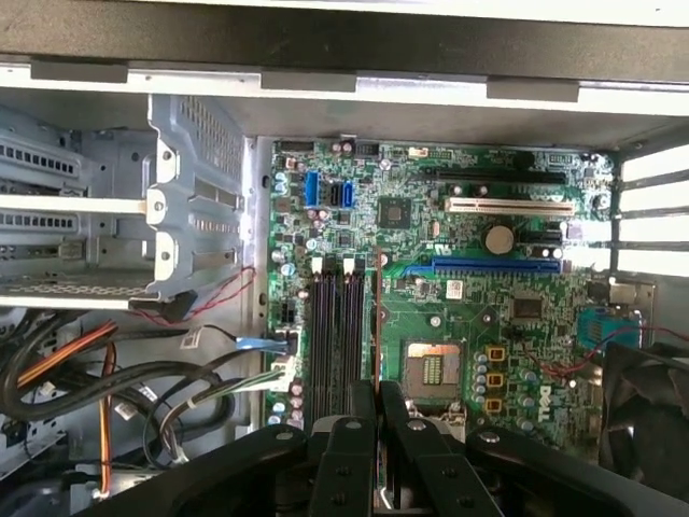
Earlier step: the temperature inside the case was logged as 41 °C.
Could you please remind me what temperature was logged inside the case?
The temperature logged inside the case was 41 °C.

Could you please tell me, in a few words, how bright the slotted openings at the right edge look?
Very bright, overexposed white

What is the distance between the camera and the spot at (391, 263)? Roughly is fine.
Looks like 12 inches.

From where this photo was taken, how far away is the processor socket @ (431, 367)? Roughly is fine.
Looks like 12 inches.

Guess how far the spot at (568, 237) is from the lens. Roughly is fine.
Roughly 12 inches from the viewpoint.

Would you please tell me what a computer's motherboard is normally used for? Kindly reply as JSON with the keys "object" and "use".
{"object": "motherboard", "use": "connecting a computer's components so they can work together"}

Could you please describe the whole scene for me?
The photo looks into an open metal computer case with a green circuit board mounted inside. Bundles of cables and a metal bay frame are on the left, and bright slotted openings are on the right. A black gripper reaches in from the bottom, holding a thin brown strip upright in the view.

